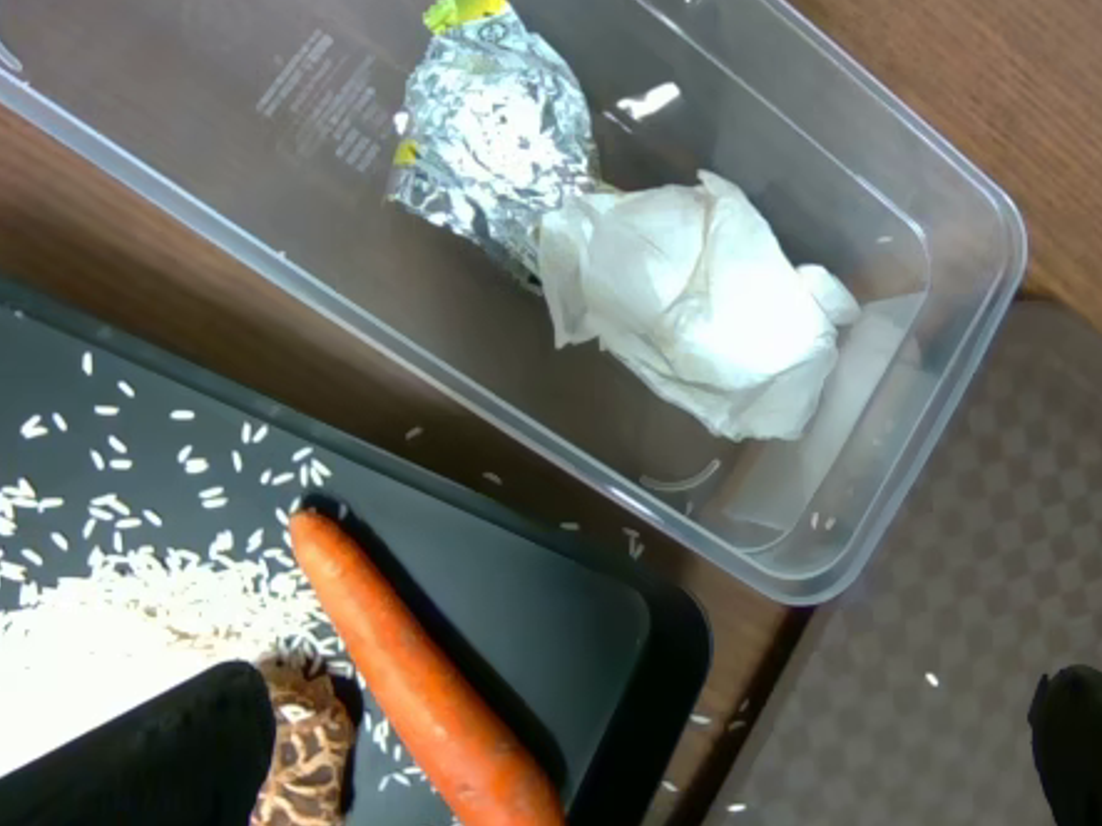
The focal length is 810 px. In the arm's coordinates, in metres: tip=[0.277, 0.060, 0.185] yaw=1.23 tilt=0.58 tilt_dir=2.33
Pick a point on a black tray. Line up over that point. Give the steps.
Black tray: pixel (523, 598)
Going straight down, the gripper lands at: (496, 548)
Error right in the picture ≈ 0.010 m
Error up in the picture ≈ -0.018 m
Picture right, in the arm's axes = (cos(yaw), sin(yaw)) = (cos(1.23), sin(1.23)) = (0.334, 0.942)
Picture up, in the arm's axes = (-sin(yaw), cos(yaw)) = (-0.942, 0.334)
Move = error right × picture right + error up × picture up = 0.010 × (0.334, 0.942) + (-0.018) × (-0.942, 0.334) = (0.020, 0.003) m
New position = tip + move = (0.277, 0.060) + (0.020, 0.003) = (0.297, 0.063) m
Length of the move = √(0.020² + 0.003²) = 0.02022 m
Lined up before the move (within 0.02 m)? 0.02022 ≥ 0.02, so no
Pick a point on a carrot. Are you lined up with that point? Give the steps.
Carrot: pixel (491, 782)
Going straight down, the gripper lands at: (496, 548)
Error right in the picture ≈ -0.003 m
Error up in the picture ≈ -0.071 m
Picture right, in the arm's axes = (cos(yaw), sin(yaw)) = (cos(1.23), sin(1.23)) = (0.334, 0.942)
Picture up, in the arm's axes = (-sin(yaw), cos(yaw)) = (-0.942, 0.334)
Move = error right × picture right + error up × picture up = -0.003 × (0.334, 0.942) + (-0.071) × (-0.942, 0.334) = (0.066, -0.027) m
New position = tip + move = (0.277, 0.060) + (0.066, -0.027) = (0.343, 0.033) m
Length of the move = √(0.066² + (-0.027)²) = 0.071 m
Lined up (within 0.02 m)? 0.071 ≥ 0.02, so no
